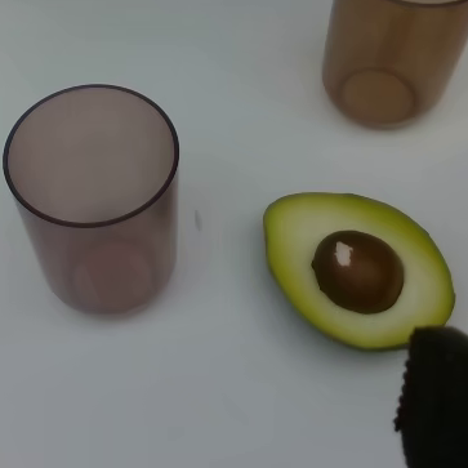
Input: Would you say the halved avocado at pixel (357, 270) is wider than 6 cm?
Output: Yep.
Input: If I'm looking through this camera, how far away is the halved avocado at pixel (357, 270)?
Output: 34.0 cm.
